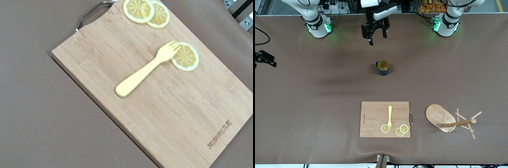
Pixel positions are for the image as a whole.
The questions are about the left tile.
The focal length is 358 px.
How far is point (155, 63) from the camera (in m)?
0.636
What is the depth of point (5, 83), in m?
0.578
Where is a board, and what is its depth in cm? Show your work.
Location: (190, 115)
Endpoints: (88, 13), (225, 149)
Apparent span = √((225 − 88)² + (149 − 13)²) = 193 px
Real span ≈ 34.9 cm
Depth = focal length × real span ÷ apparent span = 358 × 34.9 ÷ 193 = 64.7 cm
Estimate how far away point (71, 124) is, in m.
0.586
